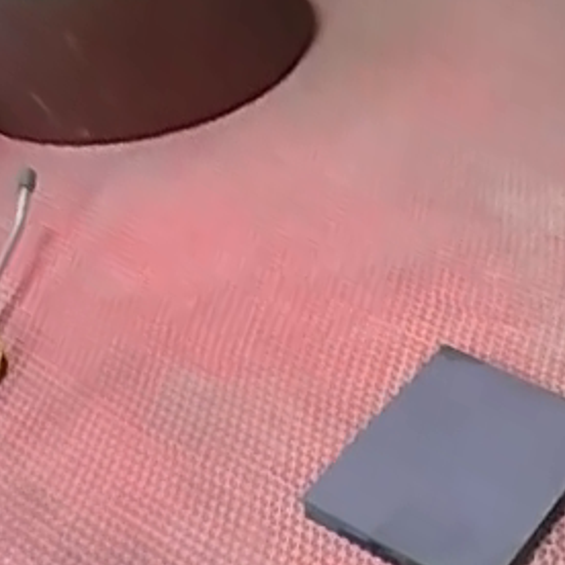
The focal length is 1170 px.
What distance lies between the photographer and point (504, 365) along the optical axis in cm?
59.4

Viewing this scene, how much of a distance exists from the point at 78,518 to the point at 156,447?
0.179ft

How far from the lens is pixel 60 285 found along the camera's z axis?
70.7 cm

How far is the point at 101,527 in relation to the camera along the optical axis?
555 millimetres

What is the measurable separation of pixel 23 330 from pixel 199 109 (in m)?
0.225

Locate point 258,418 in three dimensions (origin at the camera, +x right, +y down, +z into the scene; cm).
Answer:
(-1.2, 7.0, 59.5)

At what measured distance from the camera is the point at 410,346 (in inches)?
24.10

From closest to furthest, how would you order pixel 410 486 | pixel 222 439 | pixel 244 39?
pixel 410 486, pixel 222 439, pixel 244 39

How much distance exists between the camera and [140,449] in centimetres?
59.2

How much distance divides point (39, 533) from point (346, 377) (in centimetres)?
17.1

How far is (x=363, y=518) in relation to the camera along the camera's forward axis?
20.39 inches

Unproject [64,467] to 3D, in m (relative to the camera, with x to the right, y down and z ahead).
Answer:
(-0.110, 0.094, 0.592)

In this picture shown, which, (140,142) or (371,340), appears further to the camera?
(140,142)

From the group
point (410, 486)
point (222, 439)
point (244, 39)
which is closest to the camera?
point (410, 486)

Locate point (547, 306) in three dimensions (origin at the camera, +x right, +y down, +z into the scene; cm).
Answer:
(14.4, 1.3, 62.8)

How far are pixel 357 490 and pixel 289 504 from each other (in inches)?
1.70

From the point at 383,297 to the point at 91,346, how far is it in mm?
167

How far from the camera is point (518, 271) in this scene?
2.134ft

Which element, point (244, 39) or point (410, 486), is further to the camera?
point (244, 39)

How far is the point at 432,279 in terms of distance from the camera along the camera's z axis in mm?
646

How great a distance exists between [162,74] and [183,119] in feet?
0.137

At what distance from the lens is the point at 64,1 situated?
76.6 centimetres

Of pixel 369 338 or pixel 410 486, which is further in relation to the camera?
pixel 369 338
